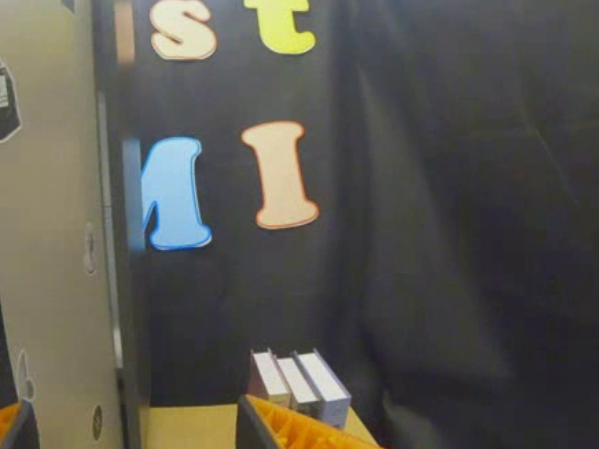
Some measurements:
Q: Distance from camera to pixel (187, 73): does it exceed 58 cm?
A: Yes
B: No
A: A
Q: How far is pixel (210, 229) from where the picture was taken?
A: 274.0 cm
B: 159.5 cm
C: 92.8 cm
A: C
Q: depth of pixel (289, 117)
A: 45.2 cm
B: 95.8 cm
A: B
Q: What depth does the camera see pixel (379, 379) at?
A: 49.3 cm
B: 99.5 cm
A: B
